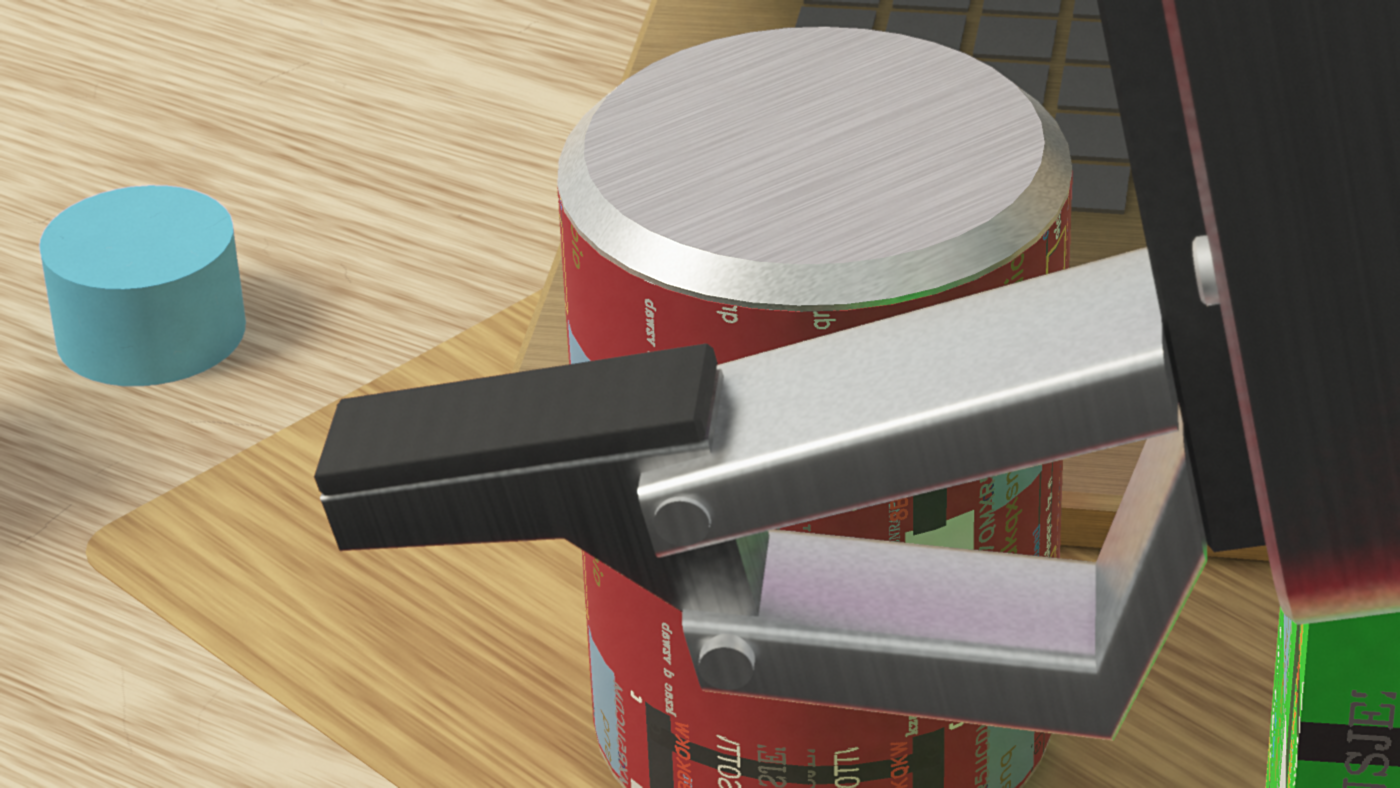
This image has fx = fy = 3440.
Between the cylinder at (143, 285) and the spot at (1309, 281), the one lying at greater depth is the cylinder at (143, 285).
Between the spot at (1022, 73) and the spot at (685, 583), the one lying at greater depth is the spot at (1022, 73).
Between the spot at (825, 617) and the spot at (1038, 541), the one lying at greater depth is the spot at (1038, 541).
